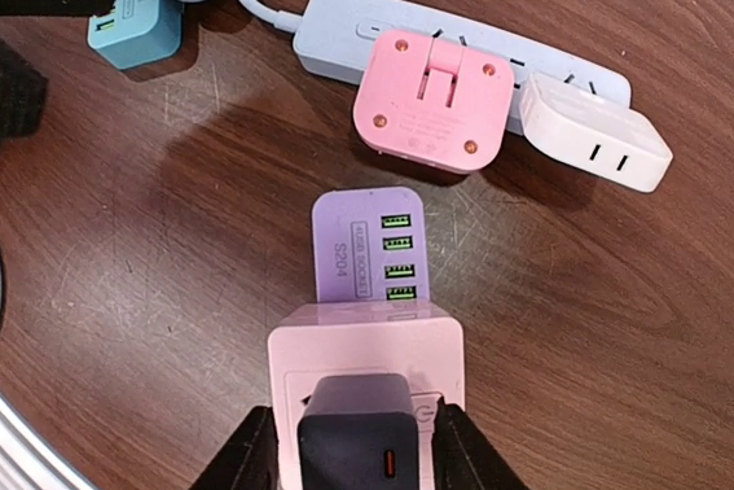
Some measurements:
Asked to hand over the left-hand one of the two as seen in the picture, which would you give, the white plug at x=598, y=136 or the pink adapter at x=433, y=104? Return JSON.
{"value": "the pink adapter"}
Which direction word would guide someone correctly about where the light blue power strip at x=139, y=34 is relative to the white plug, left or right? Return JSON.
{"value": "left"}
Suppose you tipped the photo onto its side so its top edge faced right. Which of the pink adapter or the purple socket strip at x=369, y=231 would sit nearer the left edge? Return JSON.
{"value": "the purple socket strip"}
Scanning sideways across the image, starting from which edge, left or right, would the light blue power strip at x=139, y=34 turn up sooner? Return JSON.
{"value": "left"}
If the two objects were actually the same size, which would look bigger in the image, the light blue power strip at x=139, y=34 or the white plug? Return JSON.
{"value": "the white plug"}
